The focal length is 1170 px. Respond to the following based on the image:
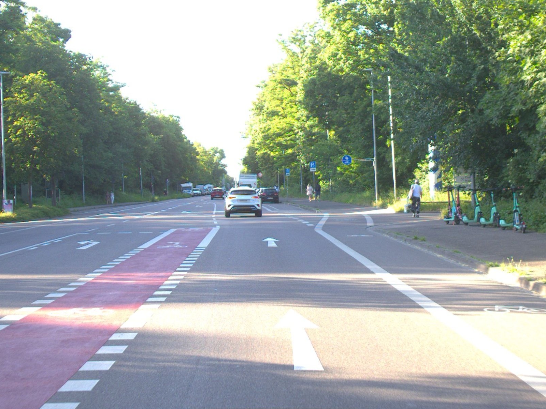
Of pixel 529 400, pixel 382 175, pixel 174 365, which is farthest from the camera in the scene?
pixel 382 175

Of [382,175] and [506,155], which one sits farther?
[382,175]

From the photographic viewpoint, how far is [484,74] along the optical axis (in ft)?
128

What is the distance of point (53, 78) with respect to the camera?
73.2 meters

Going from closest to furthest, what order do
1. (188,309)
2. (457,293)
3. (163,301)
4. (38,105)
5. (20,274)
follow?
(188,309) → (163,301) → (457,293) → (20,274) → (38,105)

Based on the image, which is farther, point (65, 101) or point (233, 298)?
point (65, 101)

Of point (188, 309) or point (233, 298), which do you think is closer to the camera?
point (188, 309)

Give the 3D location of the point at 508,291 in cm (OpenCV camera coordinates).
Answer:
(346, 127, 1717)

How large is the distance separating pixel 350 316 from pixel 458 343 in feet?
7.89

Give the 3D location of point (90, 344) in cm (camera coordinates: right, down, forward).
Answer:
(-177, 134, 1131)

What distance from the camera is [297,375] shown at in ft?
30.8

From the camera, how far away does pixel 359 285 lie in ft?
59.4

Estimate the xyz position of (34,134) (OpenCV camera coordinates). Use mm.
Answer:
(-14759, -4294, 72402)

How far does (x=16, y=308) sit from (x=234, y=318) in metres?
3.22

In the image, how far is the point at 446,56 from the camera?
131 ft

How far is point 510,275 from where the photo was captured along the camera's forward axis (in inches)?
770

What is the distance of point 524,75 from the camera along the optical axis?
32.4 m

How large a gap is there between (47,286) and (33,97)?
180 feet

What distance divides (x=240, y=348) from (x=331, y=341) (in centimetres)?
94

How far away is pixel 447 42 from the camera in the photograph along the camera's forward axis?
4549cm

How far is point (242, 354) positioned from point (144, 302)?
16.7ft

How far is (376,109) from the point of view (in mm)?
76022

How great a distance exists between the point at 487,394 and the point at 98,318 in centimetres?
612
